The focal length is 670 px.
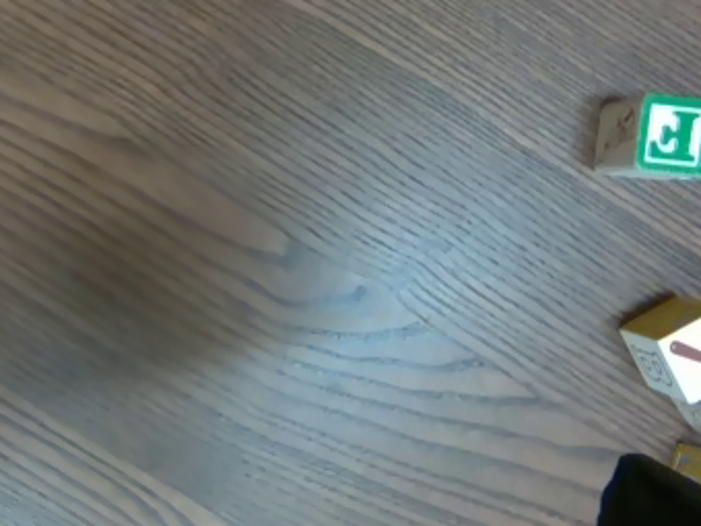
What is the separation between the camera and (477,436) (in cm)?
31.7

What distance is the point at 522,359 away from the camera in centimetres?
31.8

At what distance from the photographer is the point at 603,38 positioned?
0.32 metres

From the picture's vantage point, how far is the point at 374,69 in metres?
0.30

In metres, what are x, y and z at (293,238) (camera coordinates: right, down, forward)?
(-0.026, -0.011, 0.296)

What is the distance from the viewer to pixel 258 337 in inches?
11.65

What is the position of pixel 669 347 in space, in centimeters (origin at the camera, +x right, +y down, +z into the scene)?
(12.7, 3.4, 29.5)

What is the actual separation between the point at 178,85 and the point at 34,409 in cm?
15.7

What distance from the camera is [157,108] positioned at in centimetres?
28.1

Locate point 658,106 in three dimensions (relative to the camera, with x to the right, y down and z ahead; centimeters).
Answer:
(11.9, -6.2, 28.3)

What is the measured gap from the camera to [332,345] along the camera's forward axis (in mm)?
302

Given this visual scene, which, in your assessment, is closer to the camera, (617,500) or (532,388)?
(617,500)

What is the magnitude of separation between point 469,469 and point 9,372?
21.2cm

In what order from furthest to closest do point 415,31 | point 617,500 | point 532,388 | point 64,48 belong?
point 532,388 → point 415,31 → point 64,48 → point 617,500

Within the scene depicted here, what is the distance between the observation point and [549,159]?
0.31 metres

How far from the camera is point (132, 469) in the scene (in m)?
0.29

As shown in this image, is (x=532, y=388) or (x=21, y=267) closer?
(x=21, y=267)

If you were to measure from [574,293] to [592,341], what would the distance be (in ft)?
0.08

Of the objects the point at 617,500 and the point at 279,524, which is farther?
the point at 279,524

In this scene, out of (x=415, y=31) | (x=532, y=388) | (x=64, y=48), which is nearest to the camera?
(x=64, y=48)

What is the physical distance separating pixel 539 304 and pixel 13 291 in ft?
0.77

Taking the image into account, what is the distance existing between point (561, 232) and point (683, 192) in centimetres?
5.8

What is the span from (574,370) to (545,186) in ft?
0.28
